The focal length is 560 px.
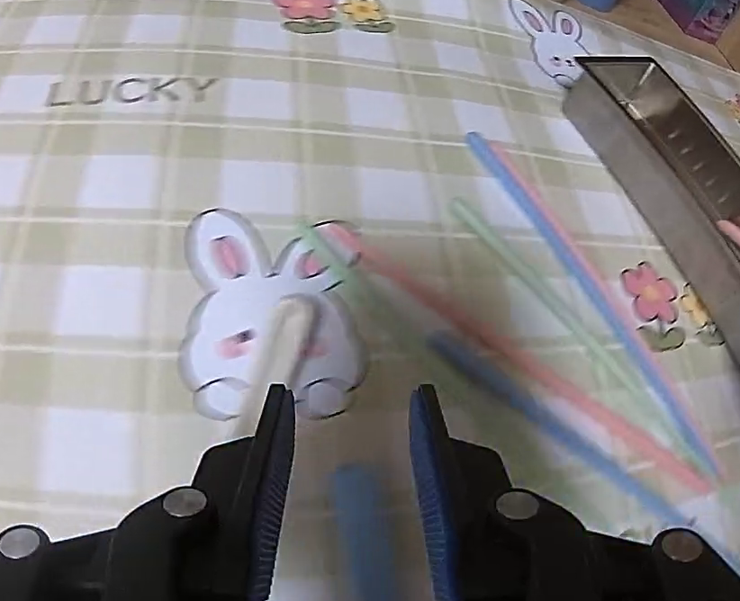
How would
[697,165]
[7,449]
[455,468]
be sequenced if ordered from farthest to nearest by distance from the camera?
[697,165] > [7,449] > [455,468]

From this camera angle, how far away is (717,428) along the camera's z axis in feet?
0.826

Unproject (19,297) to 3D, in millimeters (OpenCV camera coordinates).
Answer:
(-143, 1, 195)

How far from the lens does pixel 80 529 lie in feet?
0.535

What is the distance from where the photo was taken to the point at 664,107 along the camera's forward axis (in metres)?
0.352

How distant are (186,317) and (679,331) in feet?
0.835

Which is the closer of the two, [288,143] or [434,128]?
[288,143]

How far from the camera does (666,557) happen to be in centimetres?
6.7

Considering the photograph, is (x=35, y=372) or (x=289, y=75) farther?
(x=289, y=75)

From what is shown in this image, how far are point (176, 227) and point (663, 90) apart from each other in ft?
1.138

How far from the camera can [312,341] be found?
0.222 meters

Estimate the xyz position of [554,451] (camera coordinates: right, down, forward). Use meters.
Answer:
(0.079, 0.066, 0.224)

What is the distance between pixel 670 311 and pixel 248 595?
0.947ft

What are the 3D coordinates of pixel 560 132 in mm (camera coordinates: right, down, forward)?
(124, -107, 332)

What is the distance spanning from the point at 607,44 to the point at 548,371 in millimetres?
331

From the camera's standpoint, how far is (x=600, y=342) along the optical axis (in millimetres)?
258

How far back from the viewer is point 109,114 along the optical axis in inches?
9.87

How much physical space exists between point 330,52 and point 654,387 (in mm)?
266

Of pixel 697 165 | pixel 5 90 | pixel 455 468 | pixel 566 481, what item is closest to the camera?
pixel 455 468

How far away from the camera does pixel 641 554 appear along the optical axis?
7.2cm

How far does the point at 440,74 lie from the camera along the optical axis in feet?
1.080

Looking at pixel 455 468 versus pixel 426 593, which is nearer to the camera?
pixel 455 468
